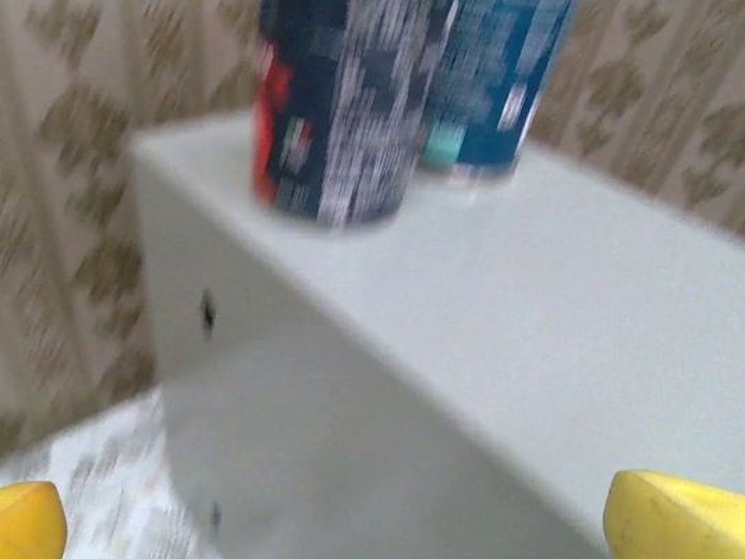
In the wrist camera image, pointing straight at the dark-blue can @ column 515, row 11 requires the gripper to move up.
